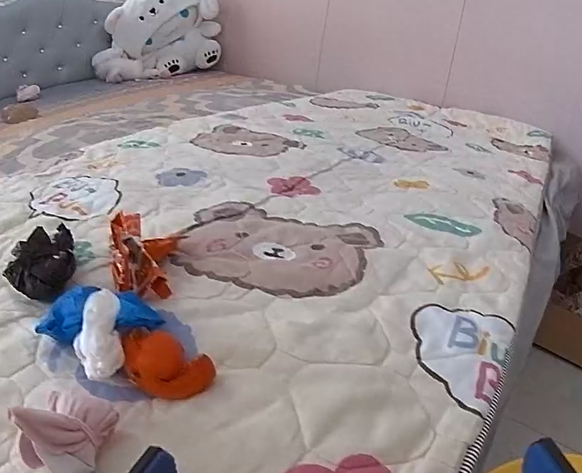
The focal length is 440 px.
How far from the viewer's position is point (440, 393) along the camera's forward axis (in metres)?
0.313

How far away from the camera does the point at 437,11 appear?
1529 mm

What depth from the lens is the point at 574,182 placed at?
116.1 centimetres

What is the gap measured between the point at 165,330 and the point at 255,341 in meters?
0.076

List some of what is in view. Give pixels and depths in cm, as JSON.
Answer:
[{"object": "blue wrapper", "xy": [65, 319], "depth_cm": 29.7}, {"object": "orange foil wrapper", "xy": [137, 262], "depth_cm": 39.9}, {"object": "orange wad", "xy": [166, 369], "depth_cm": 27.9}, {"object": "black crumple", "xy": [41, 266], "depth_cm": 36.2}, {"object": "pink wad", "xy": [66, 434], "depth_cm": 20.3}, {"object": "bed", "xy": [348, 297], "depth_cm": 41.3}]

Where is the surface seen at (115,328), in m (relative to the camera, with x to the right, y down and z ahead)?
(-0.123, 0.058, 0.285)

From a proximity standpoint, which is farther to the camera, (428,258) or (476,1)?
(476,1)

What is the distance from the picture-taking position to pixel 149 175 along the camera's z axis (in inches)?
27.28

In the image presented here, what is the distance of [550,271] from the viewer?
59.2 cm

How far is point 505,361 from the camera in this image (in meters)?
0.357

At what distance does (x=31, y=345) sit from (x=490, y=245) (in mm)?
547

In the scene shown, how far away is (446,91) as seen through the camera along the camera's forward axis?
1.624m

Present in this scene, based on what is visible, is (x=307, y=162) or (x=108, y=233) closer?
(x=108, y=233)

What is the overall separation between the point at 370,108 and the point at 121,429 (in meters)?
1.394

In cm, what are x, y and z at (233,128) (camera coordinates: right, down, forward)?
(-13.8, -25.6, 101.0)

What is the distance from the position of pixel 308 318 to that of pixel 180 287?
0.416 ft

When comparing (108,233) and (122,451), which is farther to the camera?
(108,233)

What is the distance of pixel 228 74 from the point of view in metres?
2.223
